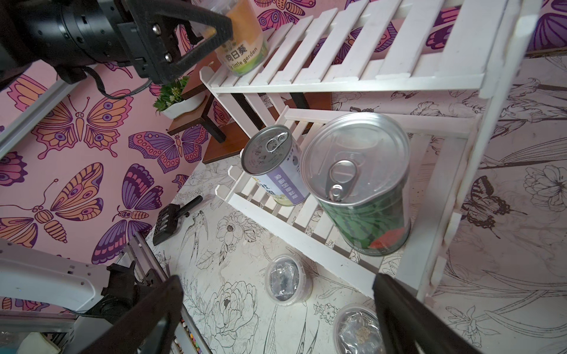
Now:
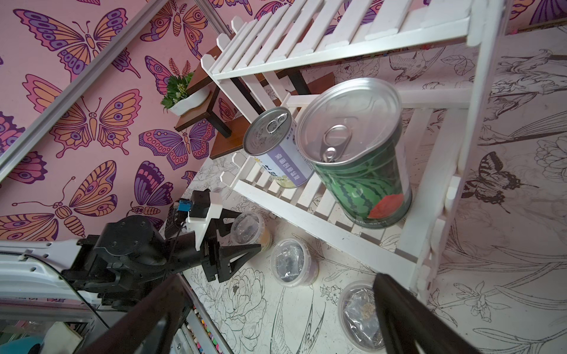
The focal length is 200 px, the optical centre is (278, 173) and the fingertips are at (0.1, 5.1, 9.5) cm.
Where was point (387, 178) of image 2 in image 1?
[392, 216]
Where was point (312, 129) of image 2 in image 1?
[317, 160]
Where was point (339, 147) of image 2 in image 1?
[346, 185]
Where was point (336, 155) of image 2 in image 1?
[343, 194]
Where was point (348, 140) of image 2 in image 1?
[355, 179]
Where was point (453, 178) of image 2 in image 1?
[454, 214]
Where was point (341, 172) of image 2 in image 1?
[348, 212]
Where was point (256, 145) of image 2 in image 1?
[255, 164]
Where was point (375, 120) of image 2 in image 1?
[384, 161]
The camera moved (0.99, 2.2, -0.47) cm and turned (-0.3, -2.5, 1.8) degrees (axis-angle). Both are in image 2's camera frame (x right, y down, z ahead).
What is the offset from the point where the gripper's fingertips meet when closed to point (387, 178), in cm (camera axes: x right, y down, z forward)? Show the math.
Match in image 1: (392, 216)
Lens distortion: small
Corrected for the turn = (392, 216) rotated by (0.3, 2.5, -1.8) degrees = (405, 212)
Disparity in y = 212 - 178 = 34 px
Pixels from centre = 212 - 173 = 39 px
Depth = (focal length × move down - pixels from centre × move ahead) / disparity = (200 × 2.2 - 39 × (-0.47)) / 34 = (440 - (-18.33)) / 34 = 458.33 / 34 = 13.5 cm
Right of the camera = (x - centre x) × depth / focal length = (387 - 278) × 13.5 / 200 = 7.4 cm
Down from the camera = (y - centre y) × depth / focal length = (178 - 173) × 13.5 / 200 = 0.3 cm
Offset = (right, down, depth) - fingertips = (7.4, 0.3, 13.5) - (0.1, 5.1, 9.5) = (7.3, -4.8, 4.0) cm
Between the fingers? no
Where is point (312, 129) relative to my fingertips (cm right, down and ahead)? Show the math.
Match in image 1: (317, 160)
Lens distortion: small
Corrected for the turn = (317, 160) rotated by (0.3, 2.5, -1.8) degrees = (326, 157)
Disparity in y = 157 - 129 = 28 px
Pixels from centre = 157 - 173 = -16 px
Depth = (focal length × move down - pixels from centre × move ahead) / disparity = (200 × 2.2 - (-16) × (-0.47)) / 28 = (440 - 7.52) / 28 = 432.48 / 28 = 15.4 cm
Right of the camera ≈ 2.6 cm
Down from the camera ≈ -3.2 cm
Offset = (right, down, depth) - fingertips = (2.6, -3.2, 15.4) - (0.1, 5.1, 9.5) = (2.5, -8.3, 5.9) cm
Between the fingers? no
